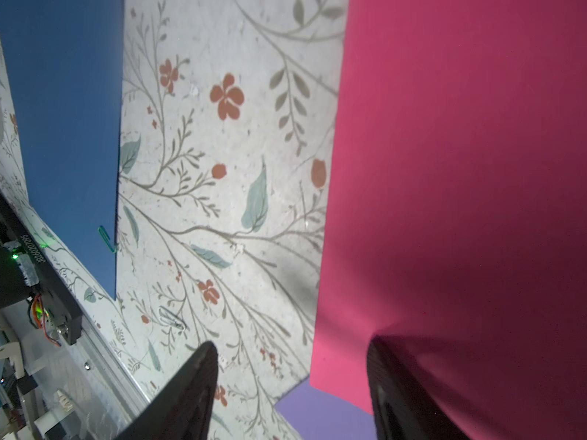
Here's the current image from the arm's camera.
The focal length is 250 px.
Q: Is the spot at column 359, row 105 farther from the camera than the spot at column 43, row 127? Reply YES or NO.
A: NO
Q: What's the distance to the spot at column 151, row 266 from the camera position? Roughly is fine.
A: 17 centimetres
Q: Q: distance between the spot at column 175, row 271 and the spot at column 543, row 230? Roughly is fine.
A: 17 centimetres
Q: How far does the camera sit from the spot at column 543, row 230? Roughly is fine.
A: 6 centimetres
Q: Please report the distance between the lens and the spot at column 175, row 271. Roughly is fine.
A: 15 centimetres
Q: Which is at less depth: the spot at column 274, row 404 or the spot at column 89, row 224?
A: The spot at column 274, row 404
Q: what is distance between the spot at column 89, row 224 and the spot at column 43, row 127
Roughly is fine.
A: 8 centimetres
